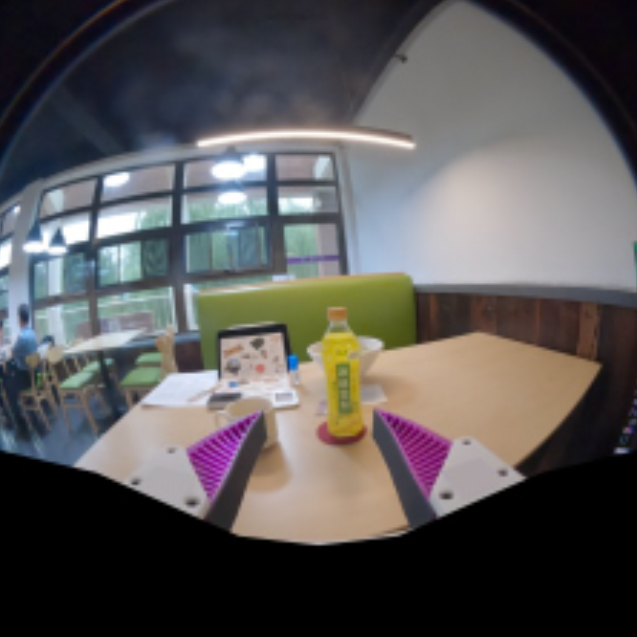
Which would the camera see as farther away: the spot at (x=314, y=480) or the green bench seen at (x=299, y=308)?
green bench seen at (x=299, y=308)
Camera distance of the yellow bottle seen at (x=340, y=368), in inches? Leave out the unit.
15.8
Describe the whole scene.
A gripper with purple ribbed fingers reaches over a light wooden table holding a yellow bottle on a red coaster, a cup, a bowl, papers and a sticker-covered device that looks like a small laptop. Behind the table are a green bench and a white wall with dark wood panelling below. To the left are large windows, hanging lamps, and more tables and chairs with green seats.
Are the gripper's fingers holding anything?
No, they are open and empty.
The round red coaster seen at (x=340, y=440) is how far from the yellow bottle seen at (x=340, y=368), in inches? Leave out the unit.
5.4
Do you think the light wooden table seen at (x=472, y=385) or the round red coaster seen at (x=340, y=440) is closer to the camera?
round red coaster
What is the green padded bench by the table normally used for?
Sitting on
